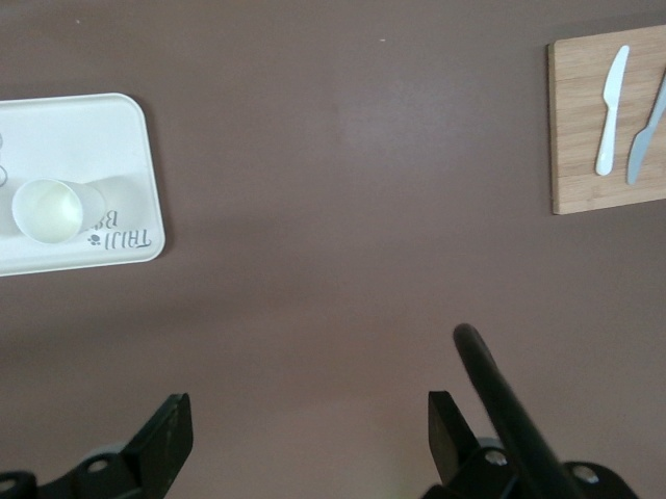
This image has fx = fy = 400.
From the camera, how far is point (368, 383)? Approximately 625 millimetres.
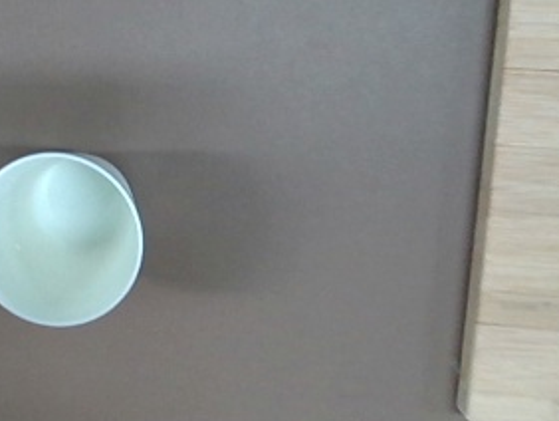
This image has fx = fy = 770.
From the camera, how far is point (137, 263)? Approximately 327 millimetres.
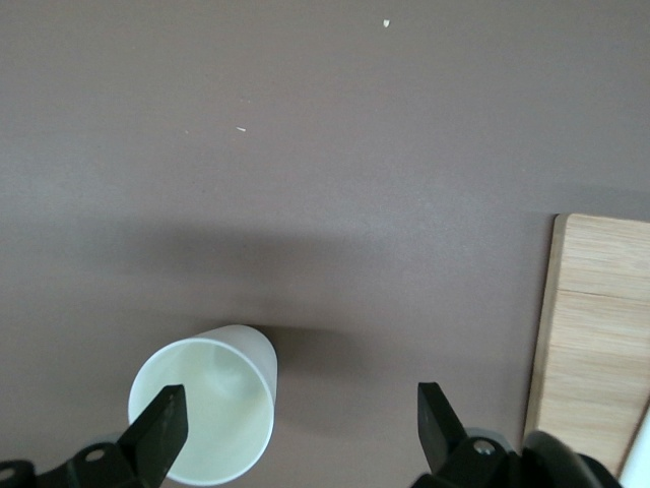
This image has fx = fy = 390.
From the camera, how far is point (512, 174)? Approximately 272 millimetres.
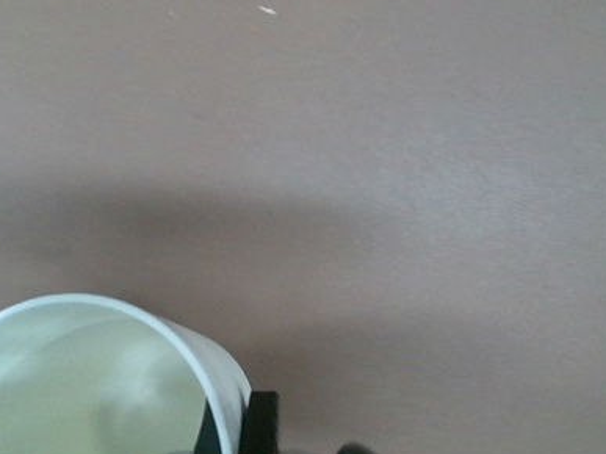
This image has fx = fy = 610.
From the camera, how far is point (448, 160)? Approximately 243 millimetres.
